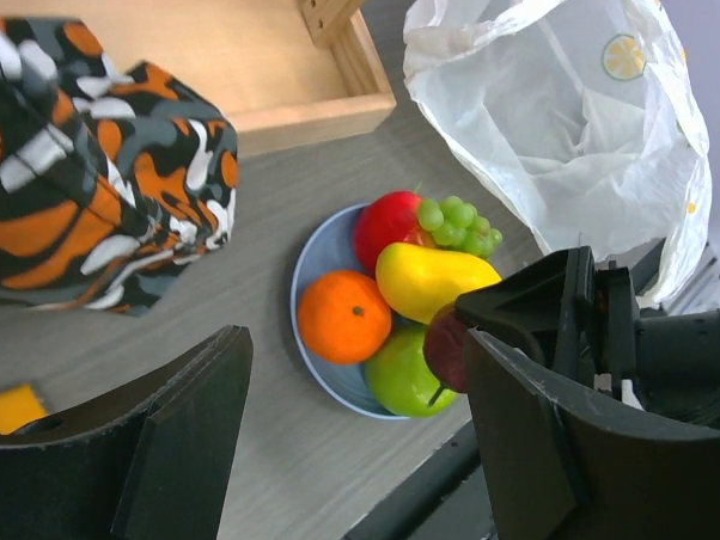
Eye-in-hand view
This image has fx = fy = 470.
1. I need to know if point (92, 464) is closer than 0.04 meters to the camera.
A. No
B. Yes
A
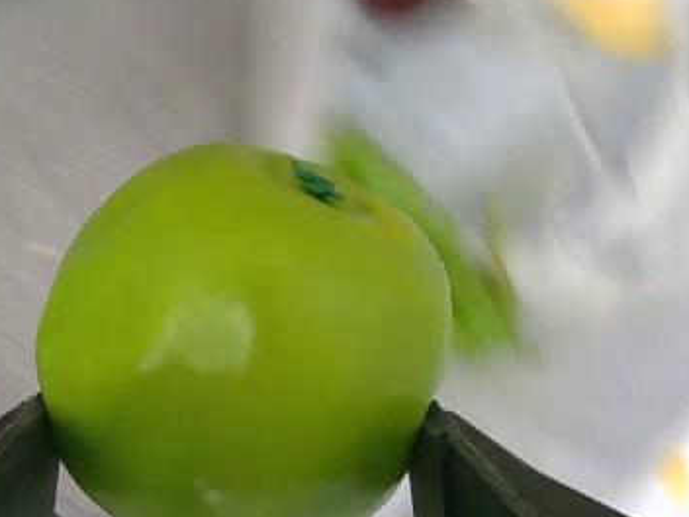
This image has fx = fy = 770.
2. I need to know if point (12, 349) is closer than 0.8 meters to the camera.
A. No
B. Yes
B
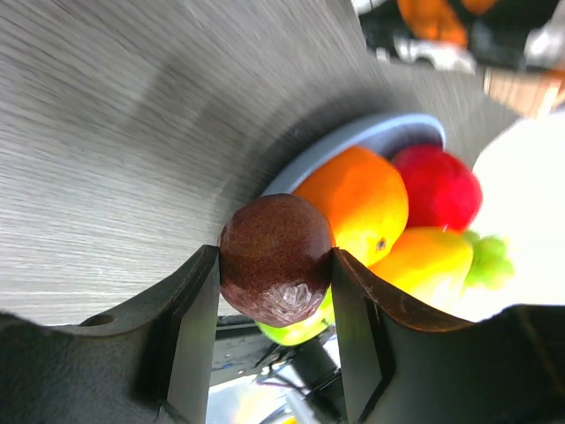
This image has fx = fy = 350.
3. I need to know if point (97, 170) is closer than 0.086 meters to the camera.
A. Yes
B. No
B
